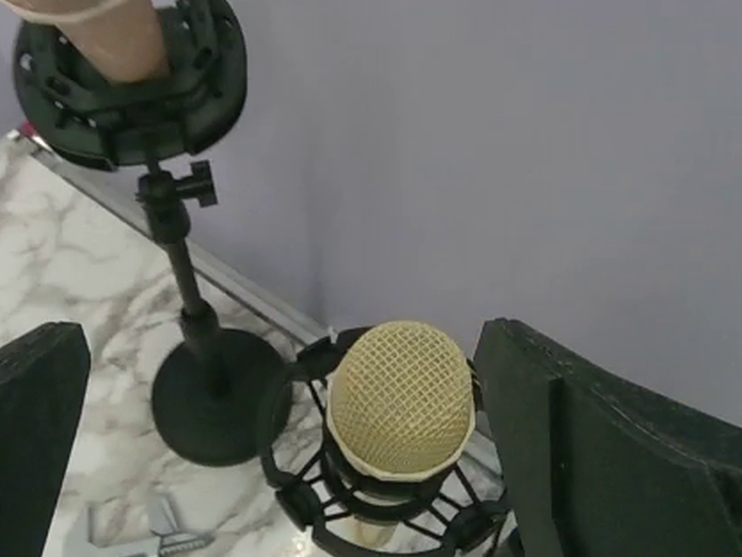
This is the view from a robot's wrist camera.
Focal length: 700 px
**Would a gripper nudging the round-base stand seen at (201, 404) straight to the image's vertical midline push it right or left?**
Right.

**The round-base stand seen at (201, 404) should sit in the middle of the final image. Trimming is not allowed, only adding canvas: which side, left or right?**
Left.

